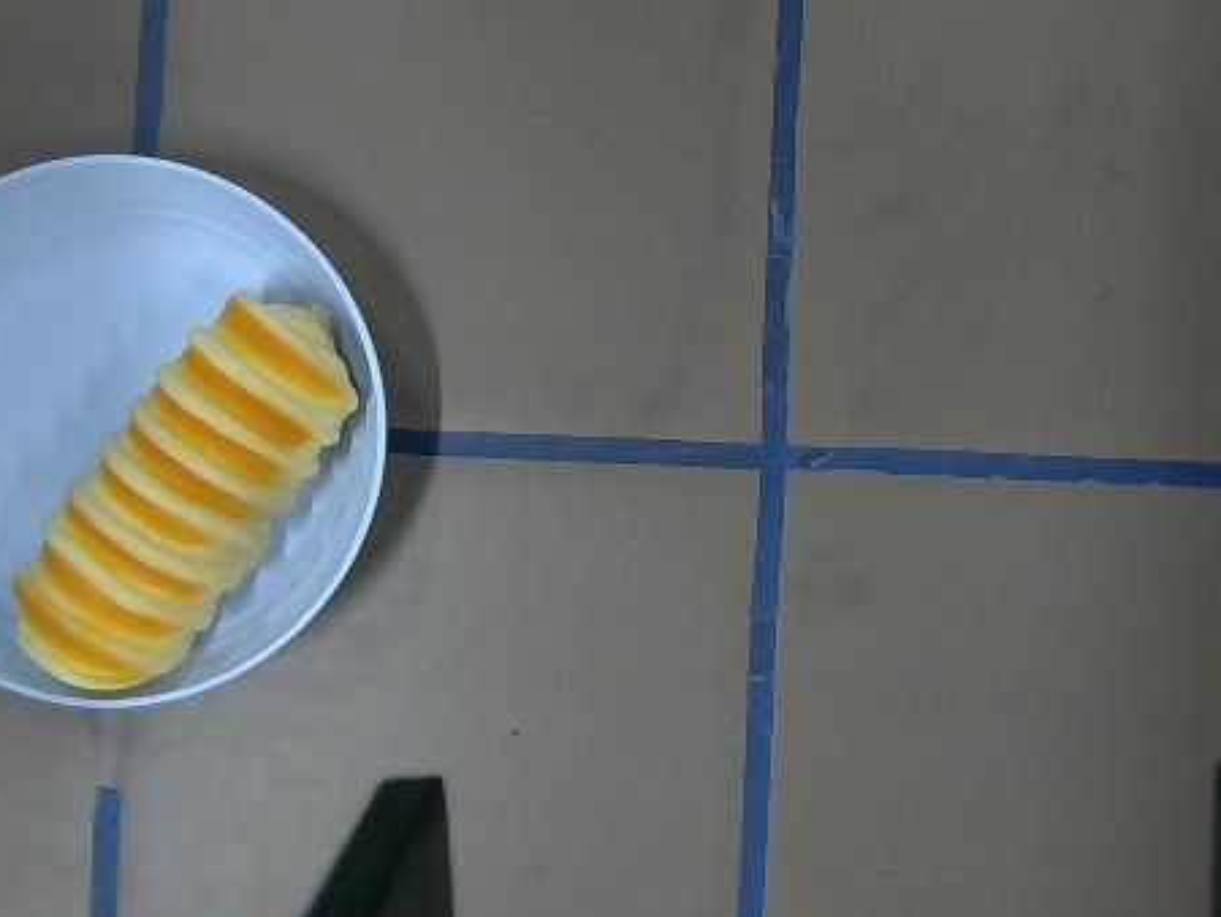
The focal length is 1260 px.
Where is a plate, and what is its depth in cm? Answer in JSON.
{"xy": [28, 316], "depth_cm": 48.1}
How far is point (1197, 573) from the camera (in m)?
0.49
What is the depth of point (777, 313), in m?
0.49
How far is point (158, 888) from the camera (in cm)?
48.1
